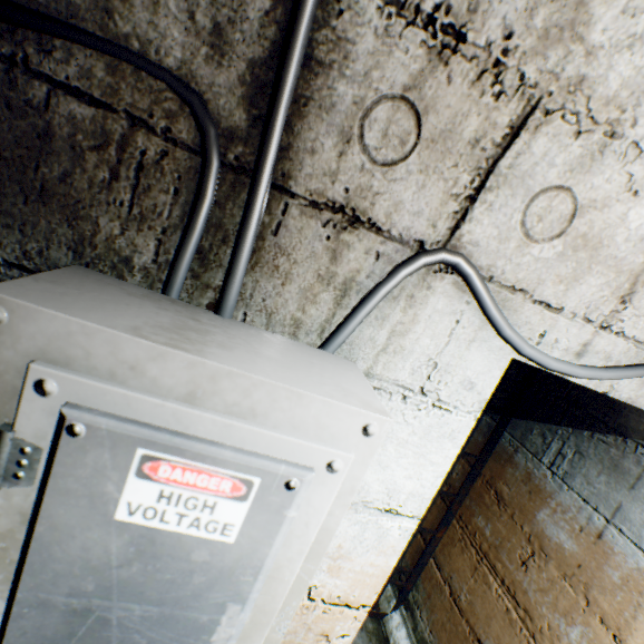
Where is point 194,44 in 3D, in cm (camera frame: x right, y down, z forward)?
(-21, -46, 59)

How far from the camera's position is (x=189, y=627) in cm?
58

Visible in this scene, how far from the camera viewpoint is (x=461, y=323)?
86cm

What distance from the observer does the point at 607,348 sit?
931 mm

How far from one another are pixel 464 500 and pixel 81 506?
2.36 m

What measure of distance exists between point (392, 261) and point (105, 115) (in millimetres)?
605

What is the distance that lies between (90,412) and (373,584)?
986 millimetres

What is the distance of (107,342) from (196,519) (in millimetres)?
293

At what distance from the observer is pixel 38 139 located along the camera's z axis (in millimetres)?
620

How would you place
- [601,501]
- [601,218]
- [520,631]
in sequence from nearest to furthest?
[601,218] → [601,501] → [520,631]

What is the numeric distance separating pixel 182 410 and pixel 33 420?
190 mm

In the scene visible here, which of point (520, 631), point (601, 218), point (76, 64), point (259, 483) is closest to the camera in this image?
point (259, 483)

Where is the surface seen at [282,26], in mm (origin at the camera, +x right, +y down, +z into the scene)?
(-65, -485, 583)

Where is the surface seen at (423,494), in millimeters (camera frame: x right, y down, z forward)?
(278, 471, 984)

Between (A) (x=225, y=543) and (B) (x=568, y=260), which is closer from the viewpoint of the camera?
(A) (x=225, y=543)

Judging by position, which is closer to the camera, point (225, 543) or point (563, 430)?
point (225, 543)

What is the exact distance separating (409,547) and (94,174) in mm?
2933

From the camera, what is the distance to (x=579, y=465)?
173 centimetres

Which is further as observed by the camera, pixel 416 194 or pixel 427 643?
pixel 427 643

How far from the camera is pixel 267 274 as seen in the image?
75cm

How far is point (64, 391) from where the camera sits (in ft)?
1.51

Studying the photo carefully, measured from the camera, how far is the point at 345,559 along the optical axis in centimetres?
101

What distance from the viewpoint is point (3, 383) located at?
1.50ft
